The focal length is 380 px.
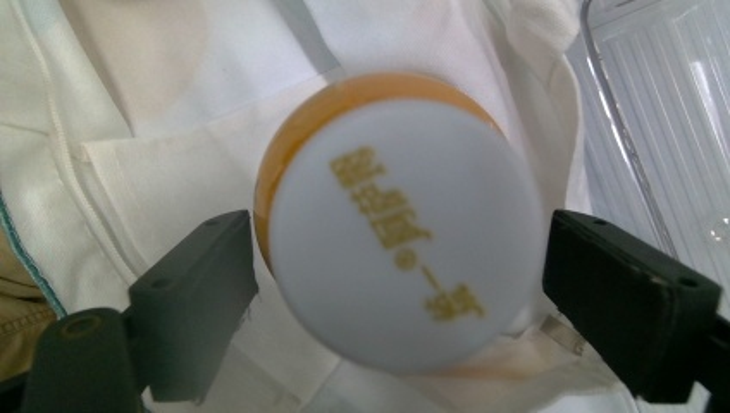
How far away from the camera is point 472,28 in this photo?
13.2 cm

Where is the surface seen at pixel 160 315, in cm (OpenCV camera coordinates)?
(-3.6, 1.9, 6.6)

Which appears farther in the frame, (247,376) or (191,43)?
(191,43)

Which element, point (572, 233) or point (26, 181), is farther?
point (26, 181)

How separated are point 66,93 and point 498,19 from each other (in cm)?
17.9

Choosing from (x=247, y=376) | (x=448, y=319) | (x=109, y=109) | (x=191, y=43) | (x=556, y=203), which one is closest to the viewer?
(x=448, y=319)

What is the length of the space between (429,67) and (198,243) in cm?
9.8

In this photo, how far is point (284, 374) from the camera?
5.80 inches

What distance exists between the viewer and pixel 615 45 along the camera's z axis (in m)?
0.198

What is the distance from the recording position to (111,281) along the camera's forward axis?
14.3 cm

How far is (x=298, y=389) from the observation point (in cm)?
14.7

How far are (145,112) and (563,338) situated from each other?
0.233 meters

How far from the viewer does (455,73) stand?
0.428ft

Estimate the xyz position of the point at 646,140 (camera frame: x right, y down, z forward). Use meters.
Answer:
(0.153, -0.036, 0.201)

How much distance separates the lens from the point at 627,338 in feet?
0.244

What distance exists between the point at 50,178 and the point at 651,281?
188mm

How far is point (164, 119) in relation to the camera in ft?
0.663
